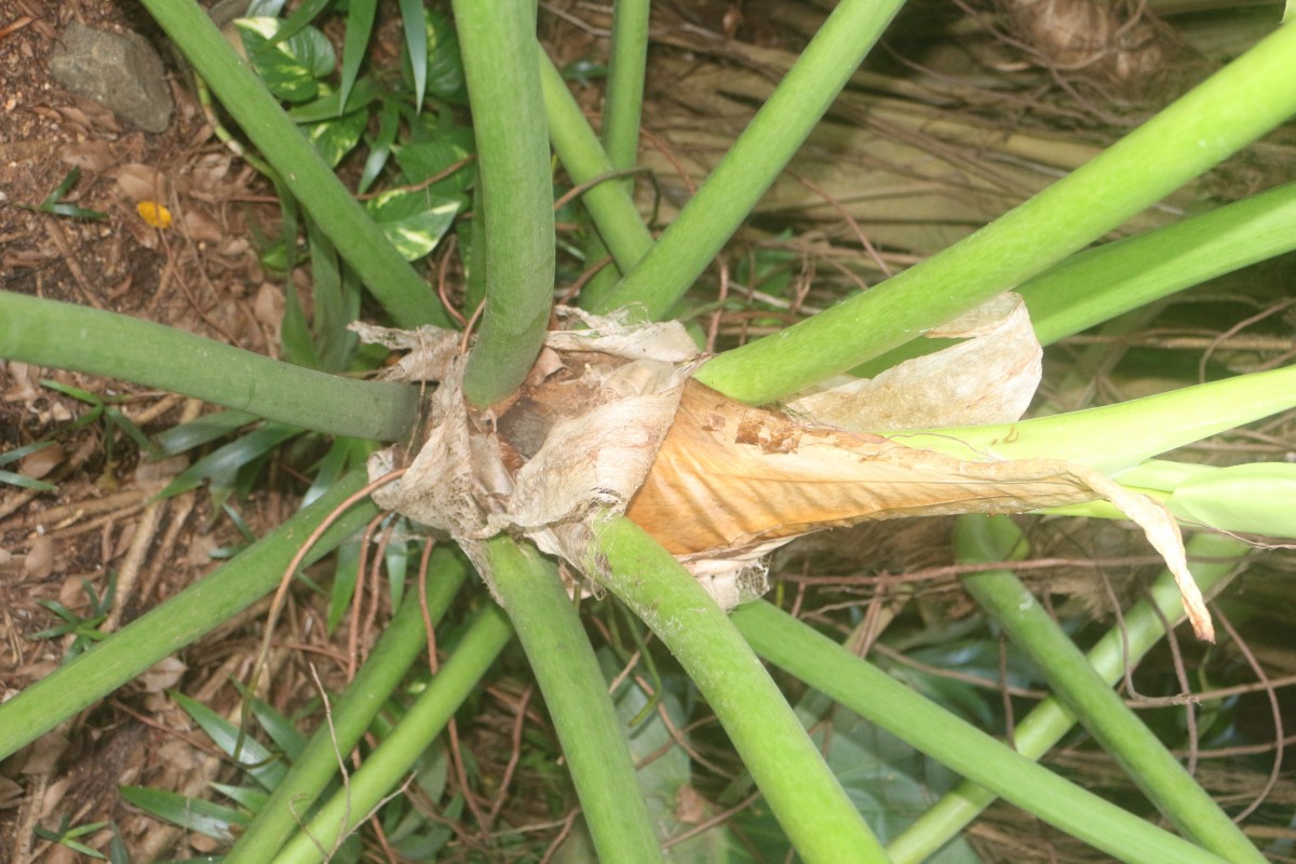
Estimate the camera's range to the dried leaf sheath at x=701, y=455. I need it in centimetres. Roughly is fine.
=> 75 cm
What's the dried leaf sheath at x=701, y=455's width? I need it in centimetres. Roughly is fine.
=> 12 cm
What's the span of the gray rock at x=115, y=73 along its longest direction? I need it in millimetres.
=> 77 mm
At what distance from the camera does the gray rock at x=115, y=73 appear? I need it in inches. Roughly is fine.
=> 36 in
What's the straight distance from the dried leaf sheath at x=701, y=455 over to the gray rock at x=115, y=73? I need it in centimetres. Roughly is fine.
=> 44 cm
